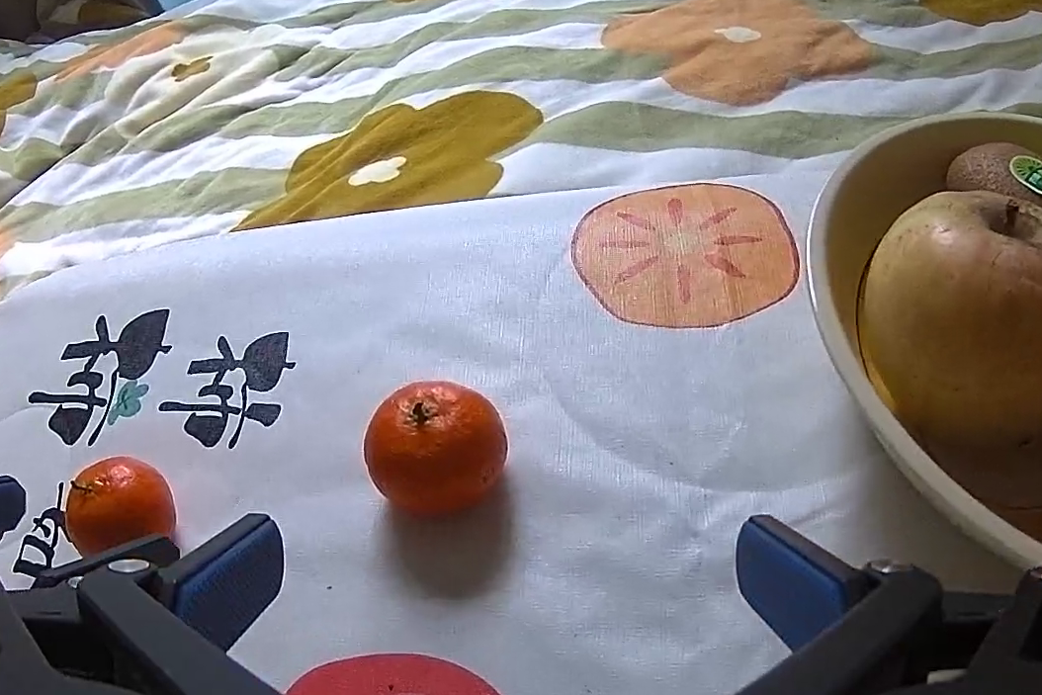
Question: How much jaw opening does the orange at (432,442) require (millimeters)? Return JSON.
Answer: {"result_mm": 39}

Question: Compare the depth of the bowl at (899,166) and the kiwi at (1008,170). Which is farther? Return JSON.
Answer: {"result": "bowl"}

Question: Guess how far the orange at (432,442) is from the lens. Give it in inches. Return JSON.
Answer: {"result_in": 7.5}

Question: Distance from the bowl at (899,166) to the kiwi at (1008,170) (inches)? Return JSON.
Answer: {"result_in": 1.7}

